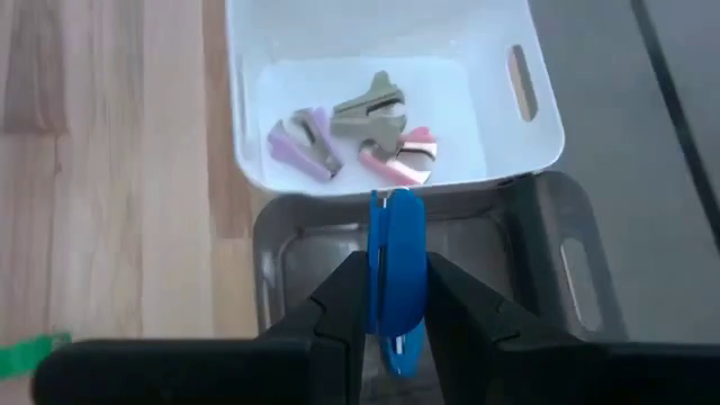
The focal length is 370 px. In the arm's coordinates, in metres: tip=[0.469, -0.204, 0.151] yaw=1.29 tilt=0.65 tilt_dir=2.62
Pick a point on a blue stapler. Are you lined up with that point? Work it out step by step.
Blue stapler: pixel (396, 270)
Going straight down, the gripper lands at: (396, 266)
Gap right in the image ≈ -0.004 m
Gap up in the image ≈ -0.002 m
Image right, in the arm's axes = (cos(yaw), sin(yaw)) = (cos(1.29), sin(1.29)) = (0.277, 0.961)
Image up, in the arm's axes = (-sin(yaw), cos(yaw)) = (-0.961, 0.277)
Move = gap right × image right + gap up × image up = -0.004 × (0.277, 0.961) + (-0.002) × (-0.961, 0.277) = (0.001, -0.004) m
New position = tip + move = (0.469, -0.204) + (0.001, -0.004) = (0.470, -0.208) m
Length of the move = √(0.001² + (-0.004)²) = 0.004 m
Lined up (within 0.02 m)? 0.004 < 0.02, so yes
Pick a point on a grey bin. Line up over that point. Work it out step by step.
Grey bin: pixel (540, 243)
Going straight down, the gripper lands at: (396, 266)
Gap right in the image ≈ 0.147 m
Gap up in the image ≈ 0.033 m
Image right, in the arm's axes = (cos(yaw), sin(yaw)) = (cos(1.29), sin(1.29)) = (0.277, 0.961)
Image up, in the arm's axes = (-sin(yaw), cos(yaw)) = (-0.961, 0.277)
Move = gap right × image right + gap up × image up = 0.147 × (0.277, 0.961) + 0.033 × (-0.961, 0.277) = (0.009, 0.150) m
New position = tip + move = (0.469, -0.204) + (0.009, 0.150) = (0.478, -0.054) m
Length of the move = √(0.009² + 0.150²) = 0.150 m
Lined up already (within 0.02 m)? 0.150 ≥ 0.02, so no
